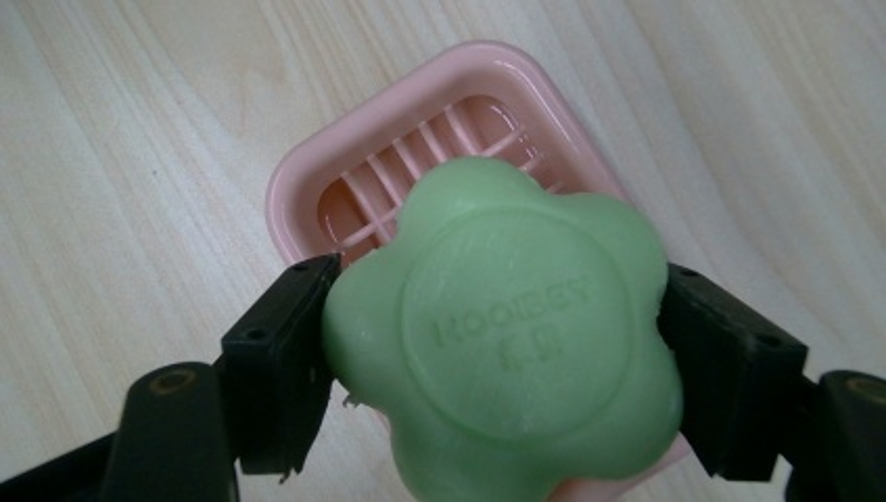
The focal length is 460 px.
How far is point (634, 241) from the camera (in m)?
0.077
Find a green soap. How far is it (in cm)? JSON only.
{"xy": [494, 339], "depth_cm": 6.9}
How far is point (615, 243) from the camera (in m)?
0.076
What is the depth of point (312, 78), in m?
0.153
